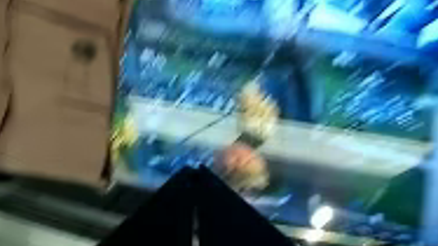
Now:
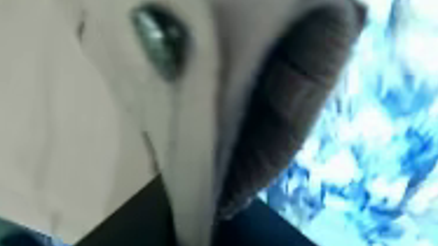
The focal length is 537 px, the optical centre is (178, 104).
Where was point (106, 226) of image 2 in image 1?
on the gripper
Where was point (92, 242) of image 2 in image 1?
on the gripper
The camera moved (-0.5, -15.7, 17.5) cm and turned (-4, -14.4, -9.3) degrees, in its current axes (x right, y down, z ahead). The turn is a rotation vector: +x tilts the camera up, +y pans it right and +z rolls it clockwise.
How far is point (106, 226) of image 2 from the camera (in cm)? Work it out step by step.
Match in image 1: it moves with the camera, so can't triangulate
Depth by eye ≈ 12.5 cm
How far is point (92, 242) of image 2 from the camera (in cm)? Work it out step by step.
Match in image 1: it moves with the camera, so can't triangulate
Depth by eye ≈ 11.7 cm
